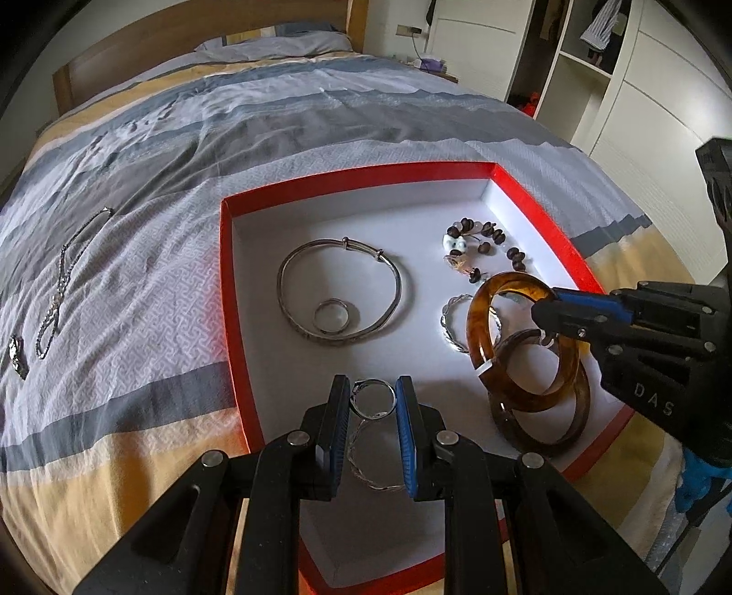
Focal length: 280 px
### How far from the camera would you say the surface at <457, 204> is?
0.207 m.

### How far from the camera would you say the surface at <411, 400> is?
0.095 m.

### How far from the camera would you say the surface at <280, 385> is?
0.127 m.

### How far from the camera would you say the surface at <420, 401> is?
0.132 m.

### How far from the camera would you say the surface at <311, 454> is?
0.071 m.

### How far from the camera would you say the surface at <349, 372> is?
0.135 m.

